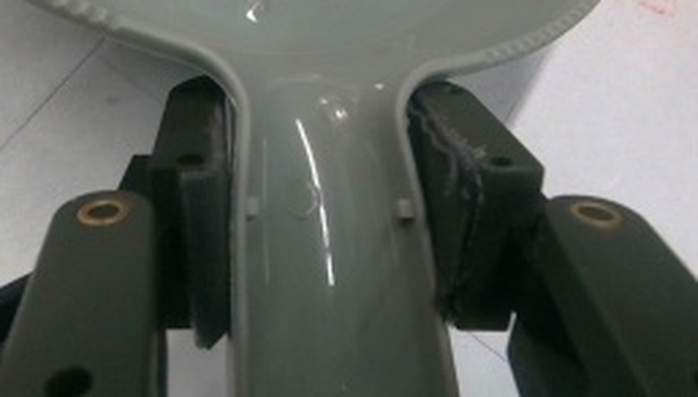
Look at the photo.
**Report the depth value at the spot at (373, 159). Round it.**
The camera is 0.10 m from the spot at (373, 159).

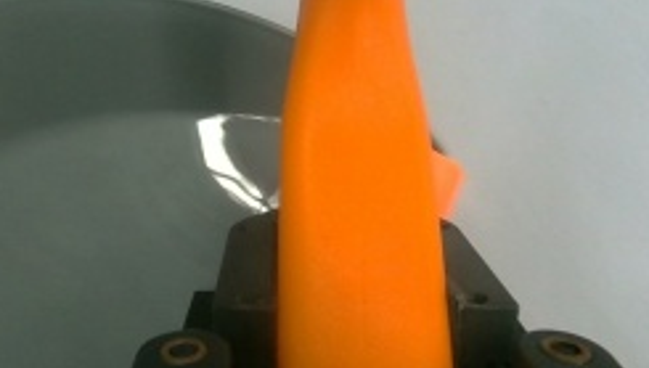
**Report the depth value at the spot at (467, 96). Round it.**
The camera is 0.18 m from the spot at (467, 96).

